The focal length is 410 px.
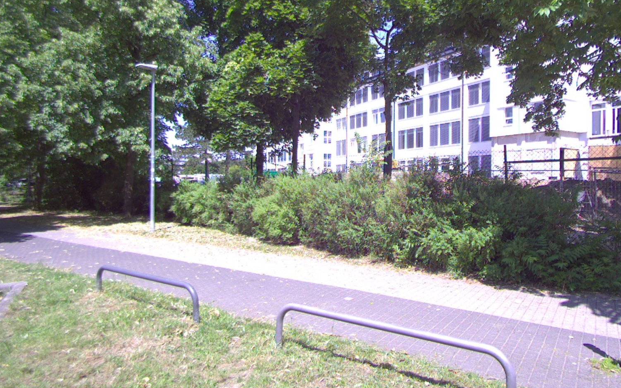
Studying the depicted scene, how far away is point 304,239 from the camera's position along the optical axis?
937cm

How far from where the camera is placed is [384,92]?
9501 millimetres

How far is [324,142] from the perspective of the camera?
245 ft

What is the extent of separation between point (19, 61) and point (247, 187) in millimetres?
7746

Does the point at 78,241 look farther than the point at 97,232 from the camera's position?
No

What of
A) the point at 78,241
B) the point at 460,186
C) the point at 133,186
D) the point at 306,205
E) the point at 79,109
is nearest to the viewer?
the point at 460,186

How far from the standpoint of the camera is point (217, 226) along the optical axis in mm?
12469

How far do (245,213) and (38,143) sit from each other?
1417 centimetres

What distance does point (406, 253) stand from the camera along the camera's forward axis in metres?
7.36

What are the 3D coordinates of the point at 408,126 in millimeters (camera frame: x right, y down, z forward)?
(13972, -9185, 56728)

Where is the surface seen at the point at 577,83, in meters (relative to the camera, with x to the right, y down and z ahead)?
(4.84, -1.92, 7.02)

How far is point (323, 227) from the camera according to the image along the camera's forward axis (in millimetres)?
8820

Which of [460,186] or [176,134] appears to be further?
[176,134]

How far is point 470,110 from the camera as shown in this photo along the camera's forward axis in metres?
46.3

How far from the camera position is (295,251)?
28.0 feet

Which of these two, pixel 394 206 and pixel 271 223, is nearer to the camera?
pixel 394 206

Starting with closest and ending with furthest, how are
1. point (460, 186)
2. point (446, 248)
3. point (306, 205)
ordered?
point (446, 248) → point (460, 186) → point (306, 205)

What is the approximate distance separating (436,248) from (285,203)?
392cm

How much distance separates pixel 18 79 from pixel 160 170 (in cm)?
455

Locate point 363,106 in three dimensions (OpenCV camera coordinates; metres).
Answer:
(8.79, -13.79, 65.98)

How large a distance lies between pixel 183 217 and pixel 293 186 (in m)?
5.35

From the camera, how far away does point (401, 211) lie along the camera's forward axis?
7.88 metres

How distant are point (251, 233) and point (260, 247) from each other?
7.25ft
